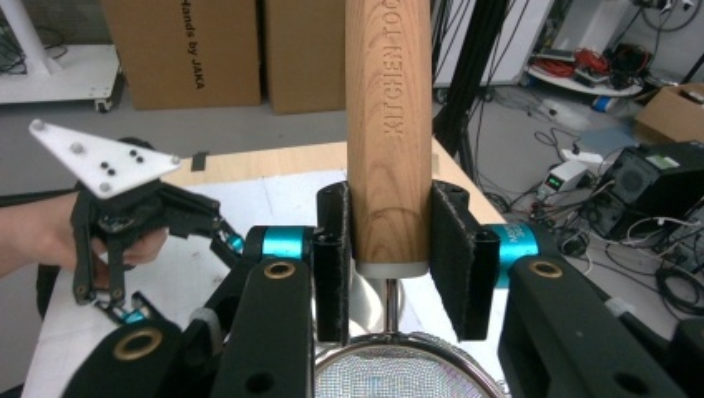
[request] What's the z-distance of the surface at 640,80 from the camera? Reply in plain English.
[reply] Around 269.7 cm.
[request] Tell me how far into the scene the surface at 279,269 sits, measured from the camera. Reply in plain English.
[reply] 7.1 cm.
[request] Depth to the surface at 548,219, please. Reply in plain English.
[reply] Looks like 158.2 cm.
[request] Depth to the surface at 415,20, please. Reply in plain English.
[reply] Its depth is about 9.7 cm.
[request] Tell me how far it is between the surface at 605,58 and the surface at 548,219. Reply in plain English.
[reply] I'd say 176.9 cm.
[request] Need depth of the surface at 55,236 from the camera. Reply in plain English.
[reply] Roughly 27.9 cm.
[request] Camera-to-surface at 605,58 range? Reply in plain English.
[reply] Depth: 258.0 cm.
[request] What is the distance between the surface at 55,236 and the surface at 304,300, measured point to point? Reply in plain English.
[reply] Estimated: 31.3 cm.
